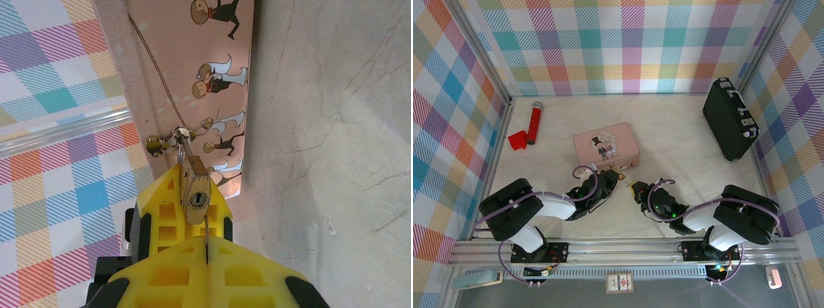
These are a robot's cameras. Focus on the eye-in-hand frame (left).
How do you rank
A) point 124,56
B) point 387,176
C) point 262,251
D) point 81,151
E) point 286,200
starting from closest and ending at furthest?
point 387,176, point 124,56, point 286,200, point 262,251, point 81,151

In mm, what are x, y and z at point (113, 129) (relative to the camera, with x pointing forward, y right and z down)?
(851, -303, -87)

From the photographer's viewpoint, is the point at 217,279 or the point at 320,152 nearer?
the point at 217,279

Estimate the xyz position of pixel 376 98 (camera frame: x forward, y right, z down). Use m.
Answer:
(0.099, 0.069, -0.023)

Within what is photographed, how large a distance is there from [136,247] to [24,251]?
0.723 meters

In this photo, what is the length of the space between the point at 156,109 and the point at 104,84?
2.169ft

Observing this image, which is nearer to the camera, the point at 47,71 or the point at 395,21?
the point at 395,21

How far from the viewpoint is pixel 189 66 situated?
14.6 centimetres

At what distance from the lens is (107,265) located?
17.1cm

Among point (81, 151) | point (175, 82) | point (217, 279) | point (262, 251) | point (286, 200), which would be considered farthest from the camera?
point (81, 151)

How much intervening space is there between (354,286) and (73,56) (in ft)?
2.319

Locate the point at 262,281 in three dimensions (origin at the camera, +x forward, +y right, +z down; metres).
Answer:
(0.064, 0.015, 0.032)

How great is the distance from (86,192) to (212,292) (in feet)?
2.558

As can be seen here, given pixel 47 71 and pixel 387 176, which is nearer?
pixel 387 176

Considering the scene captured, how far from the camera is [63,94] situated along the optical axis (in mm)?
714

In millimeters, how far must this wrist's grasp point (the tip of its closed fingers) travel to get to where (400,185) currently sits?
82

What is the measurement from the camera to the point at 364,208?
12.3 centimetres

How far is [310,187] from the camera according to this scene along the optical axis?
16.2 centimetres

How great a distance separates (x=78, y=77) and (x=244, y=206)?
1.973 ft

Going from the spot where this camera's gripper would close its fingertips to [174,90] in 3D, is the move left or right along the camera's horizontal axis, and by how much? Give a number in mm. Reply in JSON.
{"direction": "left", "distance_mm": 18}

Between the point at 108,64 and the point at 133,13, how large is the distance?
62.7cm

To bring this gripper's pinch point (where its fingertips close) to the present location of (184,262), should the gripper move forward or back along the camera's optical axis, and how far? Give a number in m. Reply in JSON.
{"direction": "back", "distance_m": 0.021}

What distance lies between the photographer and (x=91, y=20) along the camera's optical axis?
56.1 cm

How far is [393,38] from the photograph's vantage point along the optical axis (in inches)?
3.37

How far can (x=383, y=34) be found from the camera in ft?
0.290

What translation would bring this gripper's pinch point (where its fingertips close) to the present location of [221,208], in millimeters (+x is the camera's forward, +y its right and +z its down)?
(58, 10, -3)

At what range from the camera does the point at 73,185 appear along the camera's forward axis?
75.8cm
